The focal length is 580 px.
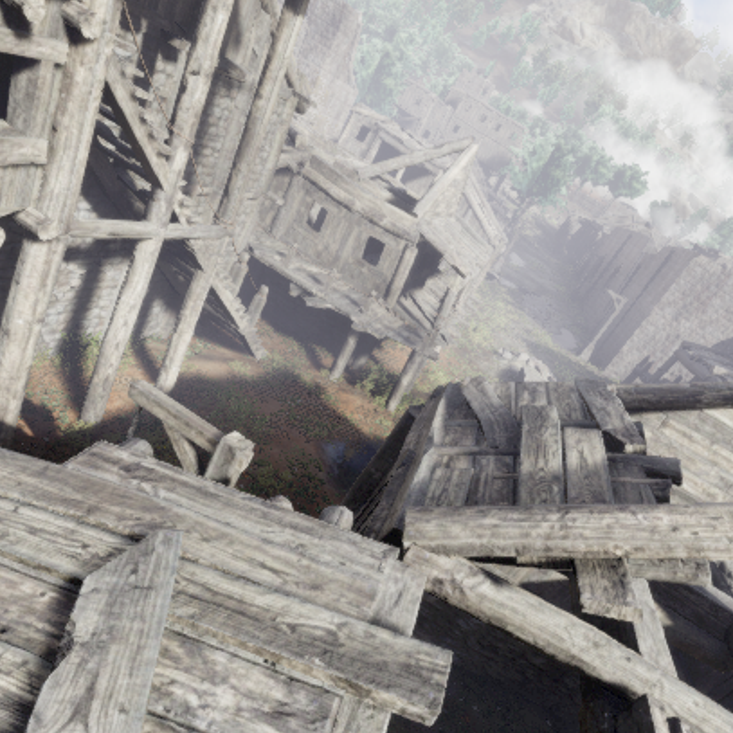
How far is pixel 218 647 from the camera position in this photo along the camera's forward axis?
10.8ft

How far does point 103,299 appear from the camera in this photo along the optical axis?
1470cm

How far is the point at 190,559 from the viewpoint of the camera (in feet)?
12.8

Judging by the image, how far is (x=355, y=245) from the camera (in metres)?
21.1

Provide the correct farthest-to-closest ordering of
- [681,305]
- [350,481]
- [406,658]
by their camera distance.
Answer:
[681,305] > [350,481] > [406,658]

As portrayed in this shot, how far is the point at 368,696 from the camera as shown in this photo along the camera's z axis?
3182 millimetres

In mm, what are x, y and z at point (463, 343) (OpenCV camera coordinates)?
(5183, -1112, 30150)

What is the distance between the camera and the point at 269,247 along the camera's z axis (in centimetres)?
2042

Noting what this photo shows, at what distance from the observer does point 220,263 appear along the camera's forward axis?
546 inches

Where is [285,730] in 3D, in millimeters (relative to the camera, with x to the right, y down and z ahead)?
(-424, 1928, 2906)

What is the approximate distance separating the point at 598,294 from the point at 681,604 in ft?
163

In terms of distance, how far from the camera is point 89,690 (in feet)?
9.05

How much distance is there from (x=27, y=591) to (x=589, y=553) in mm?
3880

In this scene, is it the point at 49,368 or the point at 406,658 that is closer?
the point at 406,658

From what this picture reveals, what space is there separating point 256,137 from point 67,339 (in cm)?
636

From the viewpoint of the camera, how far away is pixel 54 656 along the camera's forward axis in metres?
3.00

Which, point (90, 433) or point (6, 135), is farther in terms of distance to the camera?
point (90, 433)

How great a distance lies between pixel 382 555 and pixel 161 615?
69.1 inches

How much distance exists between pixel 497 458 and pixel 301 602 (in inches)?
131

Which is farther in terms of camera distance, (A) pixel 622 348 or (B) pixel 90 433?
(A) pixel 622 348

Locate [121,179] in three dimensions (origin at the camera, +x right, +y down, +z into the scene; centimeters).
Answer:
(-499, -378, 1269)

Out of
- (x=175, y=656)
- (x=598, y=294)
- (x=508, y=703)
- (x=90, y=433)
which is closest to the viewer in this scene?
(x=175, y=656)

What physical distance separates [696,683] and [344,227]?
671 inches
